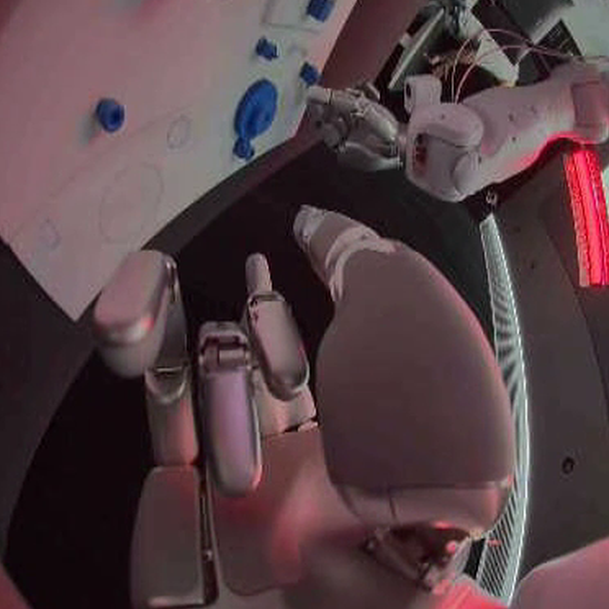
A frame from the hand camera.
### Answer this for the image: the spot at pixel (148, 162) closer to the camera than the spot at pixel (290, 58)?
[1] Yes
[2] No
1

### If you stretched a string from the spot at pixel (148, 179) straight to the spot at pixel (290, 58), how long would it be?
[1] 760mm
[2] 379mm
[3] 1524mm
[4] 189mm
4

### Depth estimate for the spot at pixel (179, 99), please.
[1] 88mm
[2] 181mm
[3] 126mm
3

